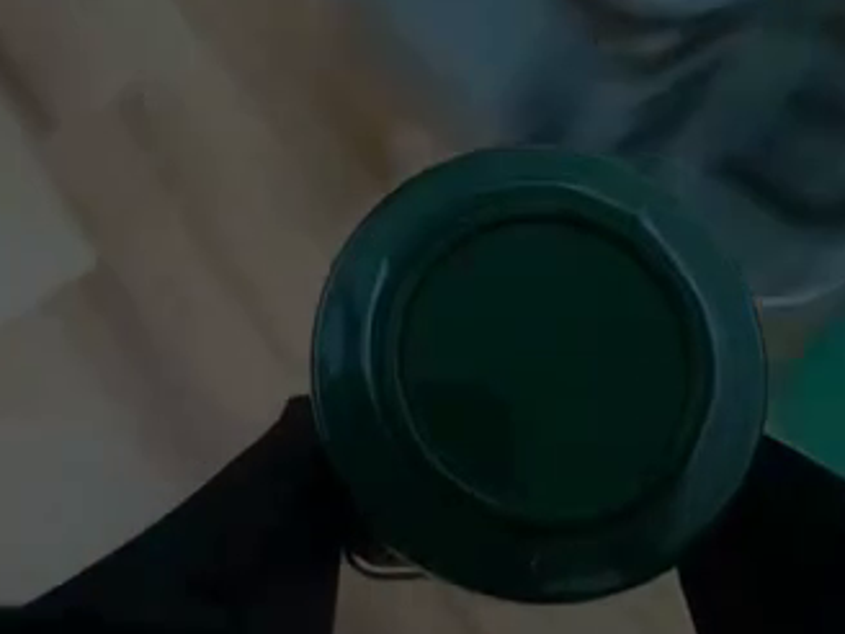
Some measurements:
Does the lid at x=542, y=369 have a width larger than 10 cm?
No.
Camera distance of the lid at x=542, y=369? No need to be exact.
8 cm.
